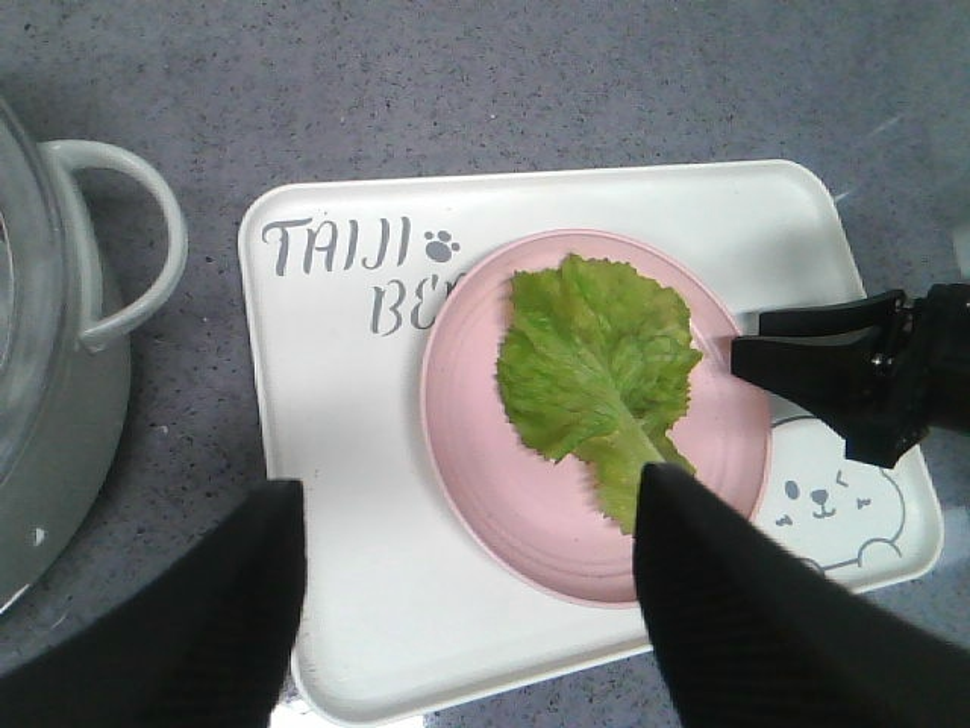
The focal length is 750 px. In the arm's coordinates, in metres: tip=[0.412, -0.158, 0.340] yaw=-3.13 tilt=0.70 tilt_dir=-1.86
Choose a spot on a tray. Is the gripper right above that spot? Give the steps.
Tray: at (416, 625)
Where the gripper would land: (320, 538)
Error right in the image ≈ 0.047 m
Error up in the image ≈ -0.039 m
Image right, in the arm's axes = (cos(yaw), sin(yaw)) = (cos(-3.13), sin(-3.13)) = (-1.000, -0.012)
Image up, in the arm's axes = (-sin(yaw), cos(yaw)) = (0.012, -1.000)
Move = error right · image right + error up · image up = 0.047 · (-1.000, -0.012) + (-0.039) · (0.012, -1.000) = (-0.047, 0.038) m
Goal = tip + move = (0.412, -0.158) + (-0.047, 0.038) = (0.365, -0.120) m
Length of the move = √((-0.047)² + 0.038²) = 0.060 m
Lined up (within 0.02 m)? 0.060 ≥ 0.02, so no
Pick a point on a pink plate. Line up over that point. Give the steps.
Pink plate: at (526, 507)
Where the gripper would land: (320, 538)
Error right in the image ≈ 0.103 m
Error up in the image ≈ 0.016 m
Image right, in the arm's axes = (cos(yaw), sin(yaw)) = (cos(-3.13), sin(-3.13)) = (-1.000, -0.012)
Image up, in the arm's axes = (-sin(yaw), cos(yaw)) = (0.012, -1.000)
Move = error right · image right + error up · image up = 0.103 · (-1.000, -0.012) + 0.016 · (0.012, -1.000) = (-0.103, -0.017) m
Goal = tip + move = (0.412, -0.158) + (-0.103, -0.017) = (0.309, -0.175) m
Length of the move = √((-0.103)² + (-0.017)²) = 0.104 m
Lined up already (within 0.02 m)? 0.104 ≥ 0.02, so no
